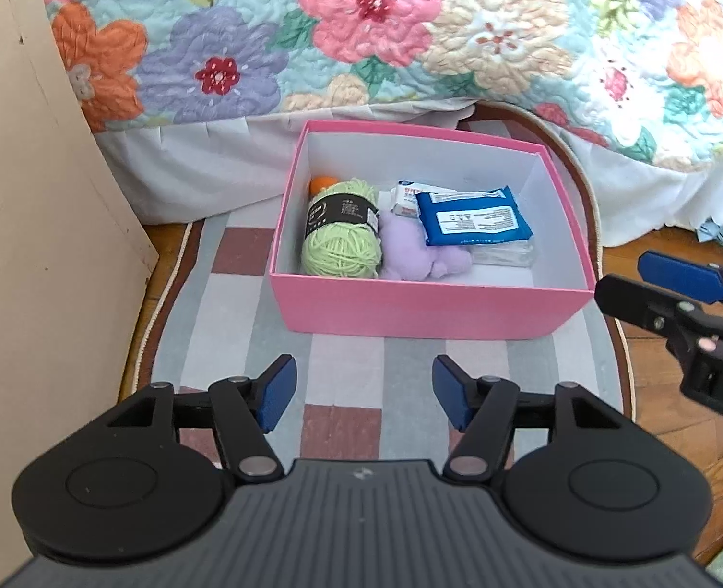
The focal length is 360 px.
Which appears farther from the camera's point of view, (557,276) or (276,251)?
(557,276)

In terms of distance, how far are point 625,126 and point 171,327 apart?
572 mm

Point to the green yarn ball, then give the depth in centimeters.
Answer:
(340, 229), 32.7 centimeters

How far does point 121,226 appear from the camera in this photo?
0.308m

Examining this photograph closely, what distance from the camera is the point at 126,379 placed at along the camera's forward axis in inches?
12.46

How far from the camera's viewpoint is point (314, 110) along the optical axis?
1.240ft

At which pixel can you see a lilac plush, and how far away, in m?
(416, 256), 0.364 m

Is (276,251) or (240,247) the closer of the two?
(276,251)

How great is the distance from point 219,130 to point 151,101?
9.0cm

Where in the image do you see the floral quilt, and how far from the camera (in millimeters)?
[405,40], 313 millimeters

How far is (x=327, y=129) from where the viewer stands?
1.202 feet

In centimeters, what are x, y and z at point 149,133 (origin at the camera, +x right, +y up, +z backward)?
(-23.6, 17.5, -31.6)

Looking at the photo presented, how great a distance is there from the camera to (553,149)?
37.5 cm

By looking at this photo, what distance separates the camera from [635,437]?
5.7 cm

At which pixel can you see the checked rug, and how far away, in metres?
(348,429), 0.311 metres

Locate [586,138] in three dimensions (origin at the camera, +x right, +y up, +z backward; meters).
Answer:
(0.275, 0.185, -0.342)

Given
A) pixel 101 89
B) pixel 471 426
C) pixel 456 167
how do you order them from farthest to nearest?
pixel 456 167 > pixel 101 89 > pixel 471 426

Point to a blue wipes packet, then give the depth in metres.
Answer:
(472, 218), 0.373 metres

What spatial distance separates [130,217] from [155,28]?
20.2cm

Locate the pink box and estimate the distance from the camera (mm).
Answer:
(424, 313), 307 mm

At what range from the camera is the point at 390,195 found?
17.61 inches

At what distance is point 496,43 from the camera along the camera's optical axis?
273 millimetres

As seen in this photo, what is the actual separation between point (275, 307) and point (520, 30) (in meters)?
0.379
